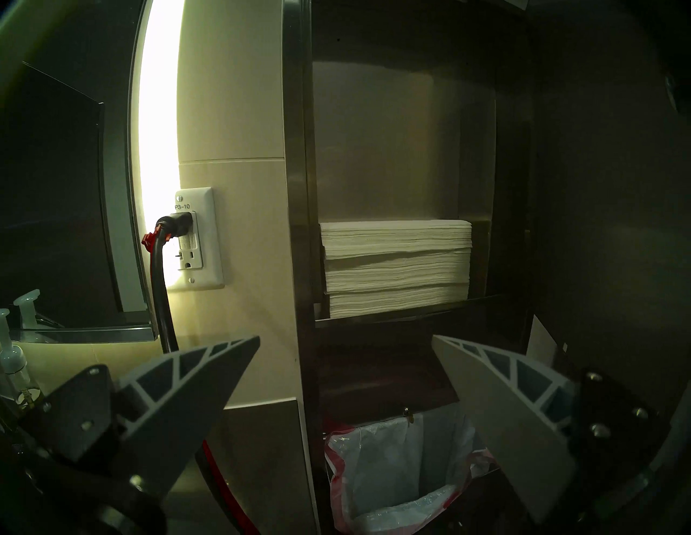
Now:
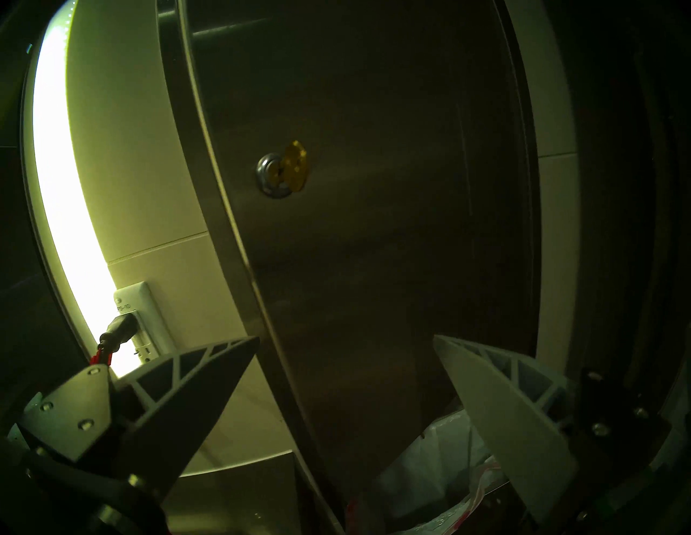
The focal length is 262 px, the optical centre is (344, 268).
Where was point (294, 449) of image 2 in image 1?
[298, 397]
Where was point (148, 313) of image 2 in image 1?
[205, 217]
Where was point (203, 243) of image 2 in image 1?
[277, 167]
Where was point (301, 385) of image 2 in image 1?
[326, 327]
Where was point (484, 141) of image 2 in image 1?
[515, 145]
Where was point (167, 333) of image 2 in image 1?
[218, 242]
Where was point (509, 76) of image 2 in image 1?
[540, 102]
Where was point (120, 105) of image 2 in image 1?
[233, 32]
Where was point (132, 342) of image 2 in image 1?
[179, 242]
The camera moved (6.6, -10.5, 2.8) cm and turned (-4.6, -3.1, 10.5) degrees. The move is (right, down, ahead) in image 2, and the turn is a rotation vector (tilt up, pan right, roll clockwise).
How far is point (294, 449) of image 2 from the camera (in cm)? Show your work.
Same point in image 1: (298, 397)
Lens distortion: too large to triangulate
Depth by eye ≈ 38.1 cm
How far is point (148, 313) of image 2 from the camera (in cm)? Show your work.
Same point in image 1: (205, 217)
Lens distortion: too large to triangulate
Depth by eye ≈ 26.7 cm
